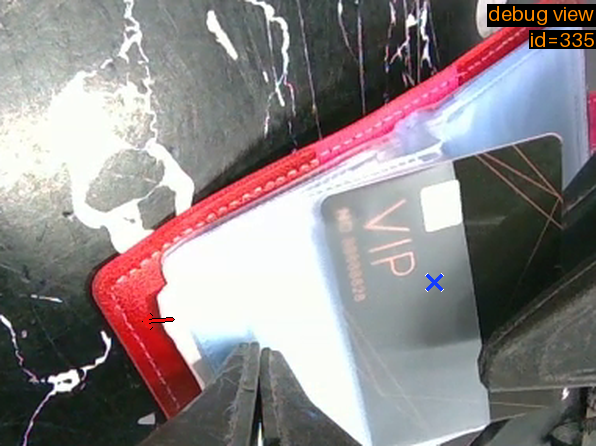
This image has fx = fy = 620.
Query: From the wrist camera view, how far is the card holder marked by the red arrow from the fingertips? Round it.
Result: 3 cm
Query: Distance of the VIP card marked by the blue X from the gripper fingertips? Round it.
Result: 5 cm
